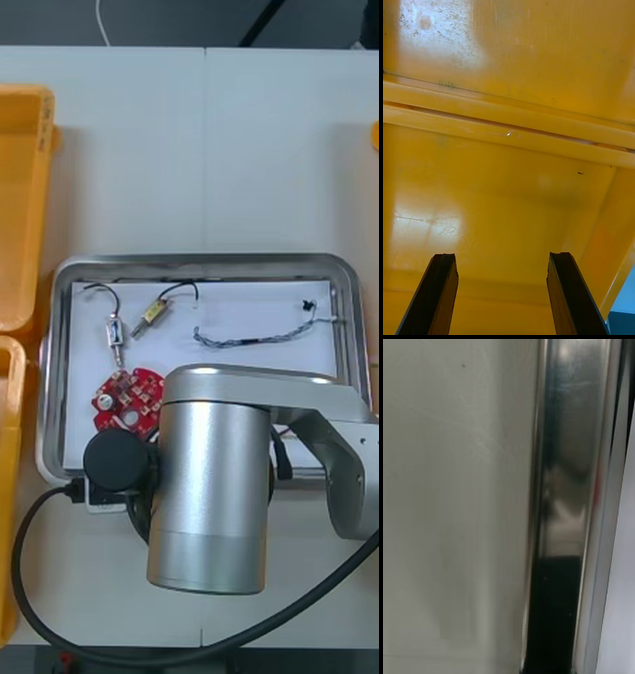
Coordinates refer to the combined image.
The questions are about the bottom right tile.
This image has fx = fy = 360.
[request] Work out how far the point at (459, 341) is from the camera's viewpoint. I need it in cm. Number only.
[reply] 8.7
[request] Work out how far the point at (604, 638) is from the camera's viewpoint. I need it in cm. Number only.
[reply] 10.7
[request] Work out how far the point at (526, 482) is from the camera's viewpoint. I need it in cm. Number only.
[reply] 9.7
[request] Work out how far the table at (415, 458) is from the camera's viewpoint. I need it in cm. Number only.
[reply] 9.7
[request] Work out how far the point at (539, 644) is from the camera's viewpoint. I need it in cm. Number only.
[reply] 7.6
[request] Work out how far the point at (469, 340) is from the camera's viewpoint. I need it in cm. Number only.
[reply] 8.7
